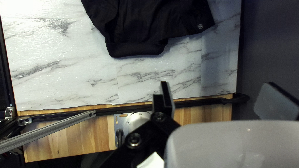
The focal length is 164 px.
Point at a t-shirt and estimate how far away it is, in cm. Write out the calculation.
Position in the image: (143, 28)
Edge pixels: (97, 28), (207, 28)
Size in pixels = 207 - 97 = 110 px
Actual size ≈ 36.1 cm
Distance from the camera = focal length · actual size / size in pixels = 164 · 36.1 / 110 = 53.8 cm
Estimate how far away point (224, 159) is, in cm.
6.1
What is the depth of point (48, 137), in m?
0.532
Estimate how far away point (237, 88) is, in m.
0.657
